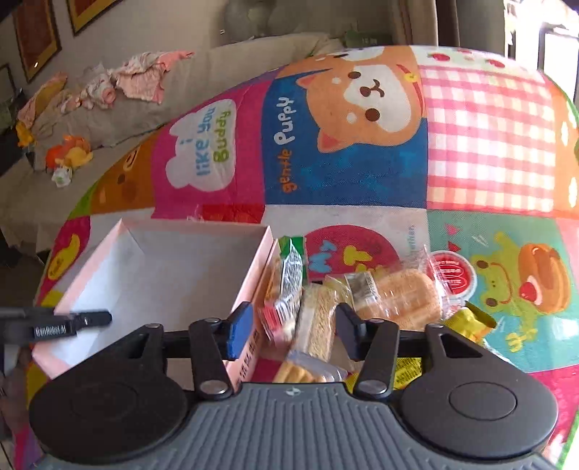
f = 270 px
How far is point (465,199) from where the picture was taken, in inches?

11 inches

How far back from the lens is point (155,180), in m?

0.38 metres

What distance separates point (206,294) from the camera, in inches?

10 inches

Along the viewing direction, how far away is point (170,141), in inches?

14 inches

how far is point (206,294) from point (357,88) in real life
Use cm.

29 centimetres

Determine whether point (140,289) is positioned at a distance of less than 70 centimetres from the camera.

Yep

